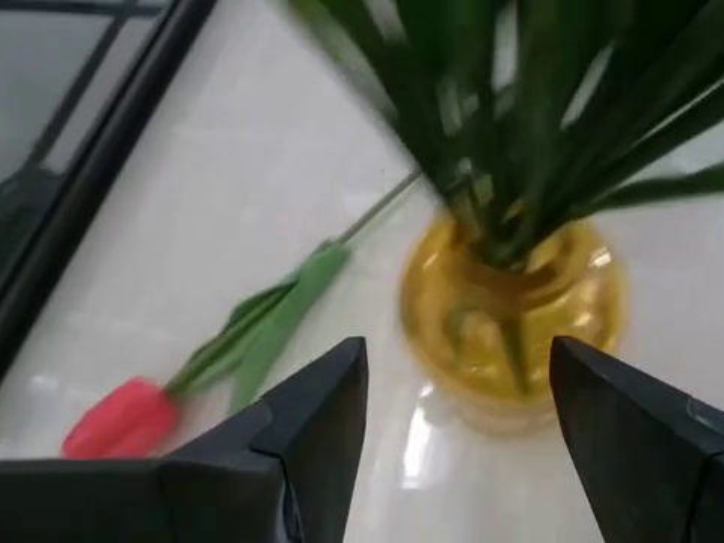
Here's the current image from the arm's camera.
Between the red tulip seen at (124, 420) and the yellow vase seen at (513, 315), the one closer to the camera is the yellow vase.
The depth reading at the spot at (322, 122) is 0.302 m.
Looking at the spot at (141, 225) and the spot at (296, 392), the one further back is the spot at (141, 225).
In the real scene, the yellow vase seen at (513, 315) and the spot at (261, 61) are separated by 0.288 m, point to point.
